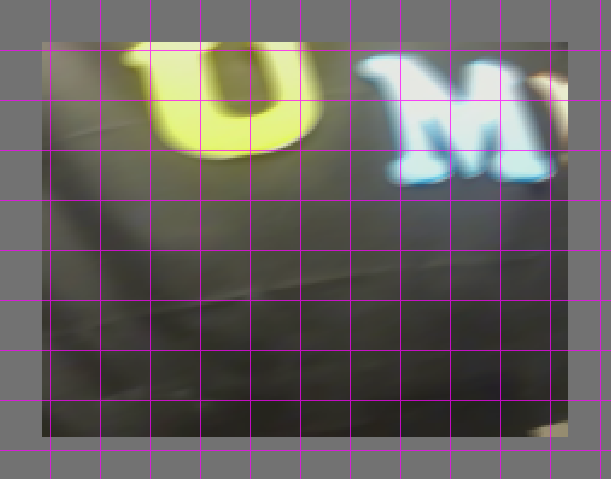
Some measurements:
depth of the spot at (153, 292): 22.0 inches.
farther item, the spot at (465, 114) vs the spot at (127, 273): The spot at (465, 114).
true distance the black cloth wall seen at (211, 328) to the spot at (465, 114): 27.1 inches.
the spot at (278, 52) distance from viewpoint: 23.0 inches.
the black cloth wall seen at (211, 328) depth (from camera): 23.0 inches.
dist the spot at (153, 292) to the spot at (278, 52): 21.7 inches.
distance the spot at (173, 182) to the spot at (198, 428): 20.4 inches.
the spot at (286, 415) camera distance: 23.8 inches.
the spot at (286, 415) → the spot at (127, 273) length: 16.6 inches.
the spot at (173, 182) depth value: 22.6 inches.
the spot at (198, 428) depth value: 22.1 inches.
